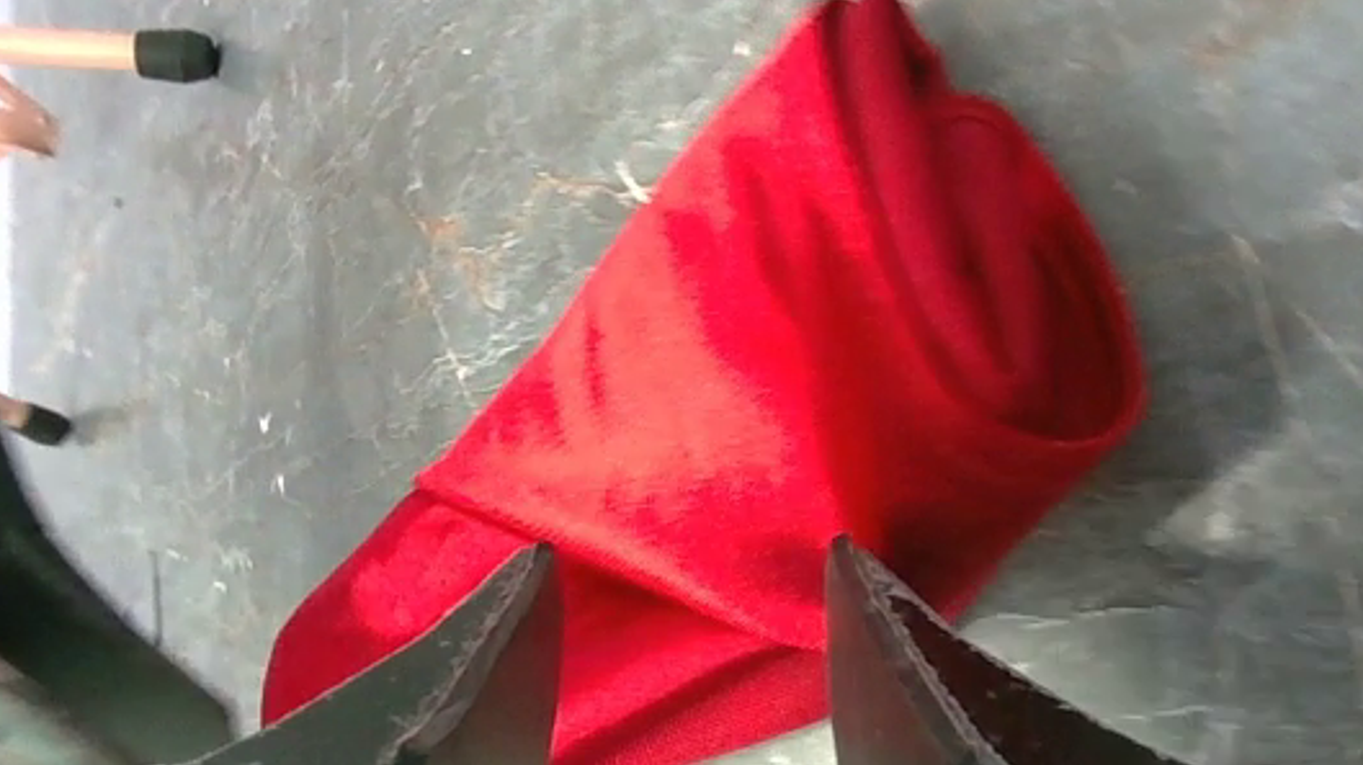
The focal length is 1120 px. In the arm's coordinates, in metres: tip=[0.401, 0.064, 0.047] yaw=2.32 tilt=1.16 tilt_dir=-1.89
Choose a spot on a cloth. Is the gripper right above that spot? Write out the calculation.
Cloth: pixel (833, 364)
Where the gripper would land: (778, 564)
Offset right in the image ≈ 0.020 m
Offset up in the image ≈ 0.027 m
Image right, in the arm's axes = (cos(yaw), sin(yaw)) = (cos(2.32), sin(2.32)) = (-0.681, 0.732)
Image up, in the arm's axes = (-sin(yaw), cos(yaw)) = (-0.732, -0.681)
Move = offset right × image right + offset up × image up = 0.020 × (-0.681, 0.732) + 0.027 × (-0.732, -0.681) = (-0.033, -0.004) m
Goal = tip + move = (0.401, 0.064) + (-0.033, -0.004) = (0.368, 0.060) m
Length of the move = √((-0.033)² + (-0.004)²) = 0.033 m
Lined up (within 0.02 m)? 0.033 ≥ 0.02, so no
